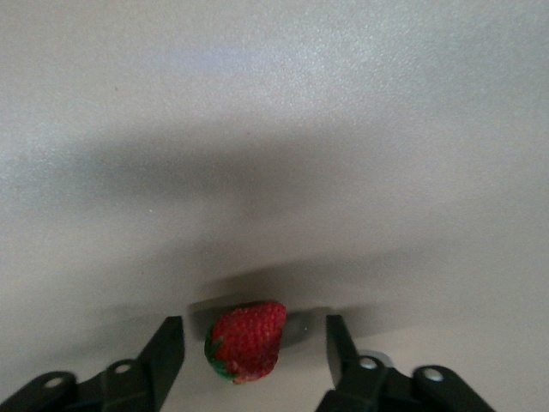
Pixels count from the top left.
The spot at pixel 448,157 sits 0.136 m from the camera.
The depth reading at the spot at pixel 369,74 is 0.127 m.
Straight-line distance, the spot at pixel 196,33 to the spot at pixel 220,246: 0.085 m.
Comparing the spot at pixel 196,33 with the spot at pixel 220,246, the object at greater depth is the spot at pixel 220,246.
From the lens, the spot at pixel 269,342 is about 0.140 m away.
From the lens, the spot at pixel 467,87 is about 0.129 m away.
